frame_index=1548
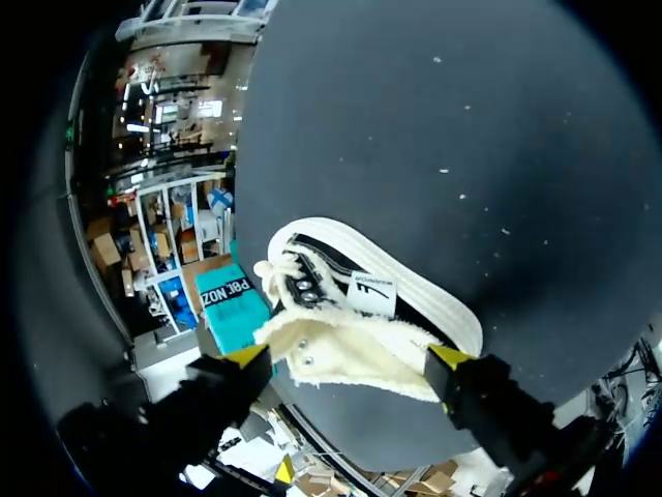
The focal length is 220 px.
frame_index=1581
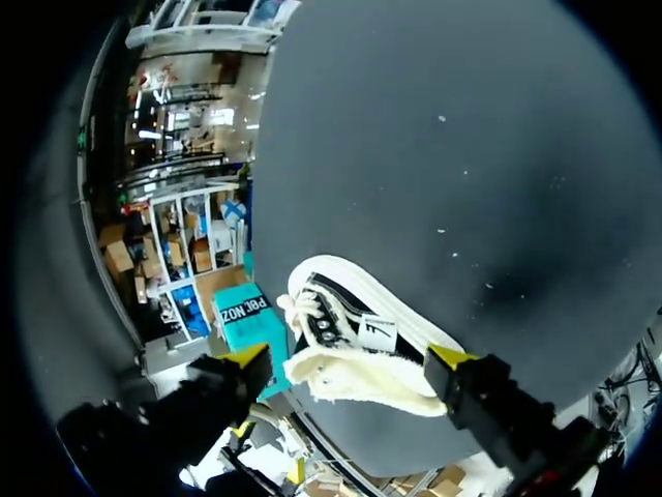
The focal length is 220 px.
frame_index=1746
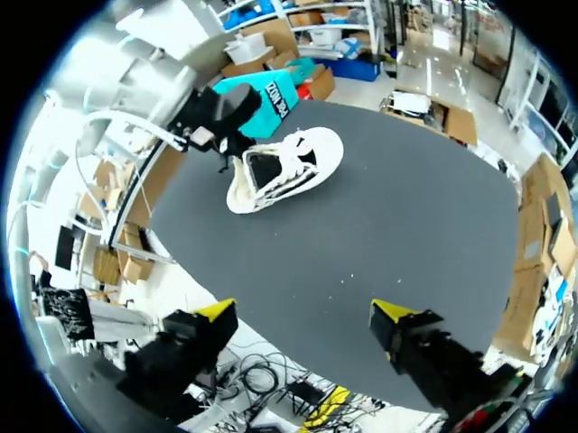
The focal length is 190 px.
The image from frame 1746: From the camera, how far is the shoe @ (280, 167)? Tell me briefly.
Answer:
Roughly 11.8 in from the viewpoint.
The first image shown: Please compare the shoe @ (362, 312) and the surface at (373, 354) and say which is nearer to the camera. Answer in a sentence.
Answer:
The shoe @ (362, 312) is closer.
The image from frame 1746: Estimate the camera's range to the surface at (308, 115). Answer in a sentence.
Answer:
Its depth is about 21.2 in.
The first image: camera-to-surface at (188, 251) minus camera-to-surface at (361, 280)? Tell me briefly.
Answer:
Roughly 81.9 in.
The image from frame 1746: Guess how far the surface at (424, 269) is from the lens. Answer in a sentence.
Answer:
Its depth is about 12.7 in.
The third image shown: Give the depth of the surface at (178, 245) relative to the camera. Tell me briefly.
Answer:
Depth: 19.9 in.
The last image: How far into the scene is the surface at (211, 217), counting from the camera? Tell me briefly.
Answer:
Maybe 19.6 in.
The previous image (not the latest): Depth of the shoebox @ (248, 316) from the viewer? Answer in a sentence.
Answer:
It's 20.6 in away.
